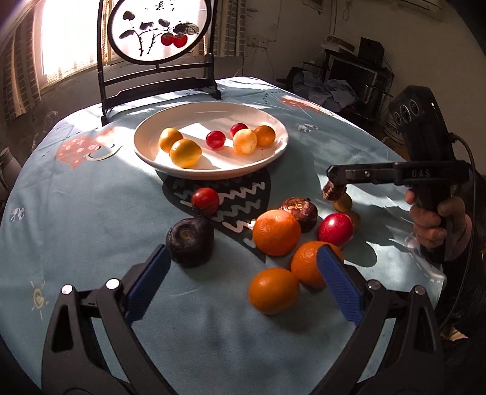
Question: In comparison to the light blue patterned cloth located at <88, 211>, how is the plate located at <194, 119> placed relative to the camera: closer or farther?
Options: closer | farther
Answer: farther

Question: On the screen, to get to the light blue patterned cloth located at <88, 211>, which vertical direction does the plate located at <194, 119> need to take?
Options: up | down
Answer: down

Question: Right or left: which way would the small red fruit located at <336, 228> need to move to be horizontally centred in the frame?
Options: left | right
Answer: left

Question: On the screen, to get to the plate located at <194, 119>, which vertical direction does the dark purple fruit located at <189, 240> need to take?
Options: down | up
Answer: up

Question: To put the light blue patterned cloth located at <88, 211> where the small red fruit located at <336, 228> is, should it go right or left in the photo?
Options: right | left
Answer: right

